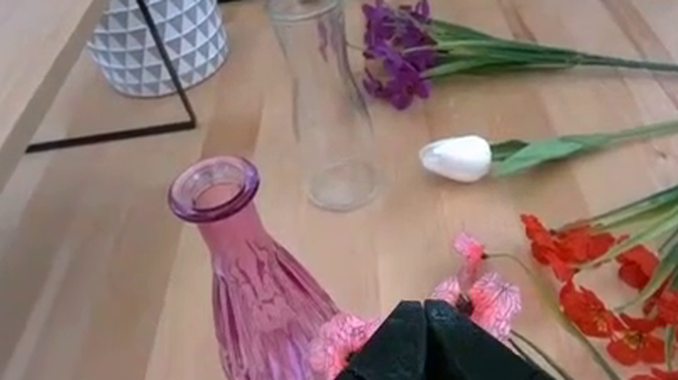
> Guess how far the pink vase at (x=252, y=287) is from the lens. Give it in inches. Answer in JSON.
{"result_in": 9}
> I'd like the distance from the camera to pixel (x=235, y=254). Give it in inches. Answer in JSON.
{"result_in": 9}
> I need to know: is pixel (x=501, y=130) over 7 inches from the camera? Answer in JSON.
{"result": true}
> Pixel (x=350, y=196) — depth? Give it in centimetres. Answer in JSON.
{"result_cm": 40}
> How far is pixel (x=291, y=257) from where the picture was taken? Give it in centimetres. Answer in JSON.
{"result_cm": 25}
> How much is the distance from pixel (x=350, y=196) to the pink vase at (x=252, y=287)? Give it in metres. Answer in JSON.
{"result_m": 0.17}
